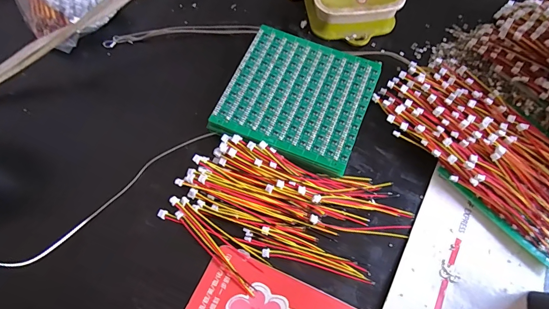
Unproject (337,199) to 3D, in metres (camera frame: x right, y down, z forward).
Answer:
(0.044, 0.030, 0.235)

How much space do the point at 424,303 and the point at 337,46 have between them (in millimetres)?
207

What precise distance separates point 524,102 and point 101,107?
0.359 m

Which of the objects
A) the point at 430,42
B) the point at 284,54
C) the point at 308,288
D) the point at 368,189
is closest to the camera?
the point at 308,288

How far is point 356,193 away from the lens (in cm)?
24.1

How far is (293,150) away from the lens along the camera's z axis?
23.7 cm

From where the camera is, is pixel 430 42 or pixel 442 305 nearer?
pixel 442 305

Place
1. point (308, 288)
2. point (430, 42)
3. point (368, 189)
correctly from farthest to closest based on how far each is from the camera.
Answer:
point (430, 42) > point (368, 189) > point (308, 288)

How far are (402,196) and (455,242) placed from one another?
0.149 ft

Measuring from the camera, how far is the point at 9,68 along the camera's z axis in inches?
9.95

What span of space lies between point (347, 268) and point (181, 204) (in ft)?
0.382

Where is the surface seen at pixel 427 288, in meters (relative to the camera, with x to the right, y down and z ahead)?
(0.098, 0.086, 0.218)

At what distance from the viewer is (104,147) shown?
0.333 metres

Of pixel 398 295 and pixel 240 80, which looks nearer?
pixel 398 295

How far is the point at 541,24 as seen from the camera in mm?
248

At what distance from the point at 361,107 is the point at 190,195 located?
13.5 cm

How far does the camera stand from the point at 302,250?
22.6 cm

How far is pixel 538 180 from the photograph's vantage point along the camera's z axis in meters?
0.238

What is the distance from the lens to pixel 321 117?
0.245 meters

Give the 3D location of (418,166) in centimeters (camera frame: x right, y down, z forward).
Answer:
(10.7, 0.9, 25.2)

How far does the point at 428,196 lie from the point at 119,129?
0.898 feet

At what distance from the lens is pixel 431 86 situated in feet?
0.865

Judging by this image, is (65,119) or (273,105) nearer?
(273,105)
